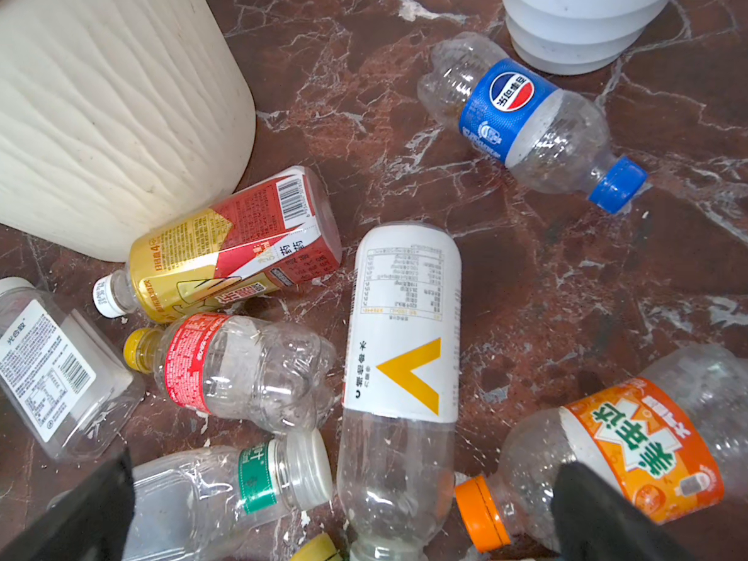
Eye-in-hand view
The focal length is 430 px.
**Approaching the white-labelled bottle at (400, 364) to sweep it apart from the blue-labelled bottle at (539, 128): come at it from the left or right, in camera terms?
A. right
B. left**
A

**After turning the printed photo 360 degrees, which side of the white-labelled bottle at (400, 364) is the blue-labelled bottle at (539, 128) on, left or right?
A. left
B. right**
B

